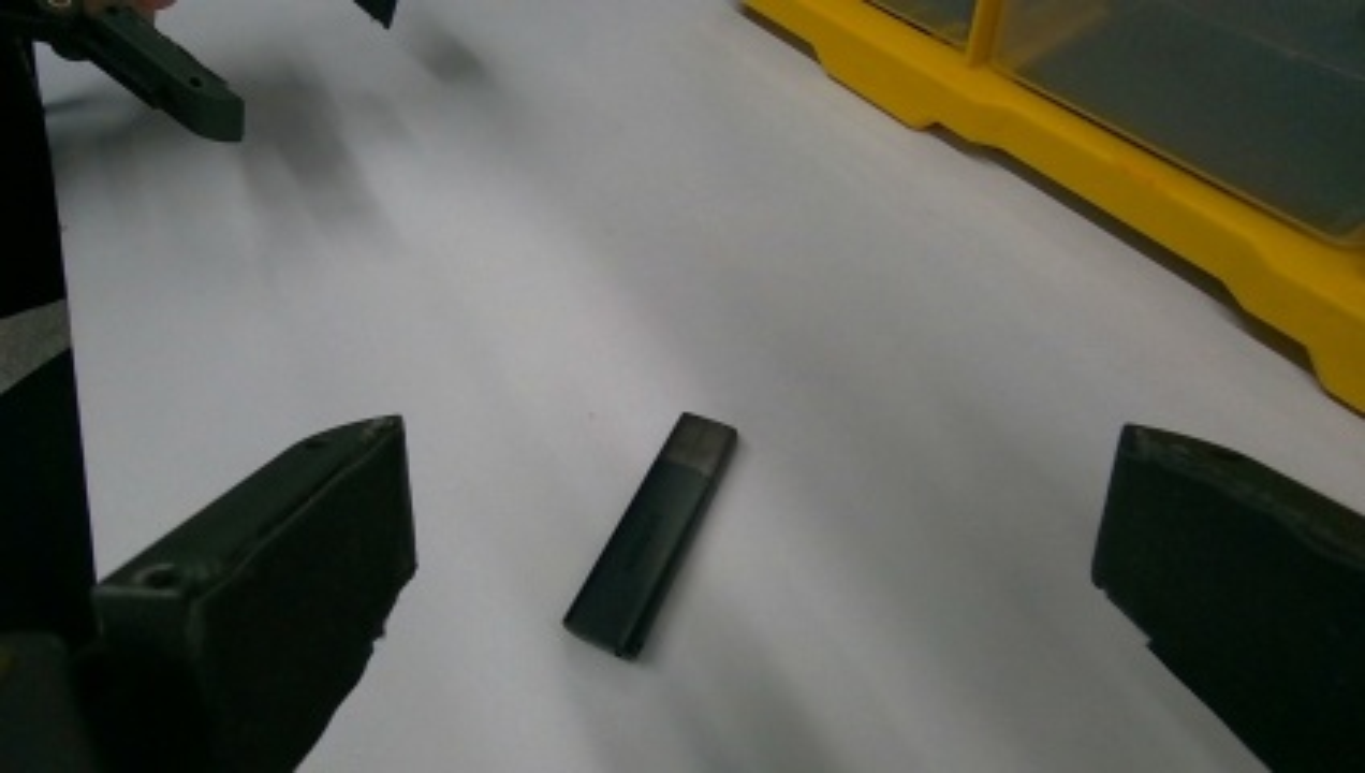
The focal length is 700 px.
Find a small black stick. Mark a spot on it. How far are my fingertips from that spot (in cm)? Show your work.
Where the fingertips would meet: pixel (736, 427), depth ≈ 11.2 cm
Small black stick: pixel (655, 533), depth ≈ 16.4 cm
Forward = object depth - fingertip depth = 16.4 - 11.2 = 5.2 cm
Right of the fingertips ≈ -1.5 cm
Down from the fingertips ≈ 2.8 cm
Distance = √(forward² + right² + down²) = √(5.2² + (-1.5)² + 2.8²) = 6.1 cm
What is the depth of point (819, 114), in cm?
26.4
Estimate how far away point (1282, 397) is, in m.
0.173
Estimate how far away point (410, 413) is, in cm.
20.6
